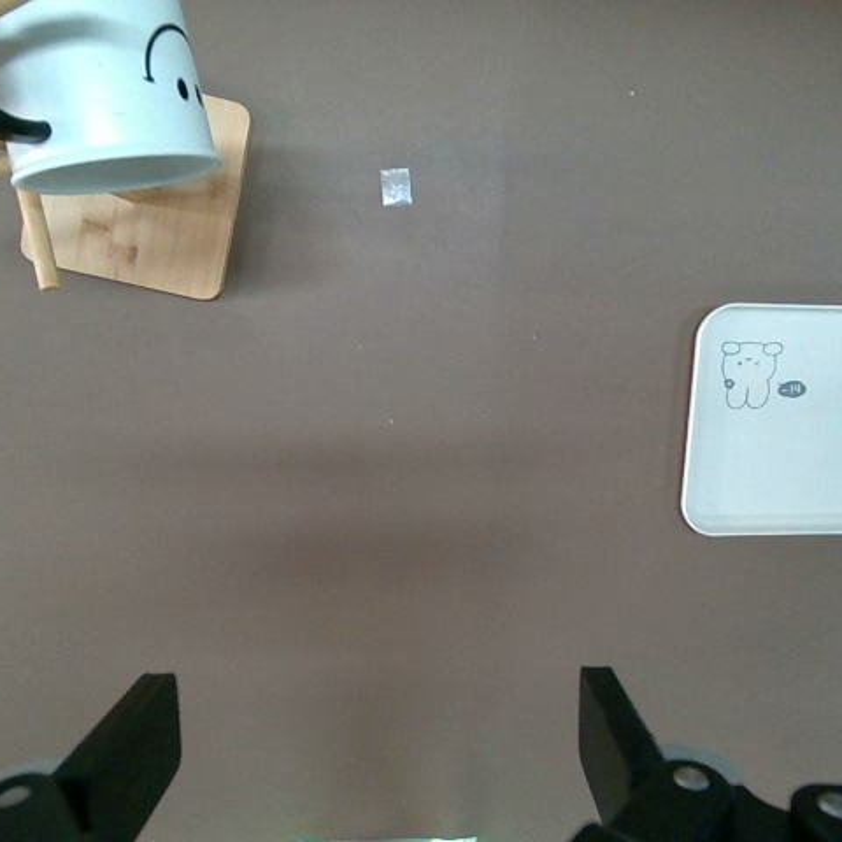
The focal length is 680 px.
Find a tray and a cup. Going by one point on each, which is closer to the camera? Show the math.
Tray: pixel (835, 421), depth ≈ 64.6 cm
Cup: pixel (99, 113), depth ≈ 28.2 cm
Compare the depths: 28.2 < 64.6
Closer to the camera: cup
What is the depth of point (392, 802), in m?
0.677
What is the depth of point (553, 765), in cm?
68.6
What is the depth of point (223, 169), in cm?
54.9
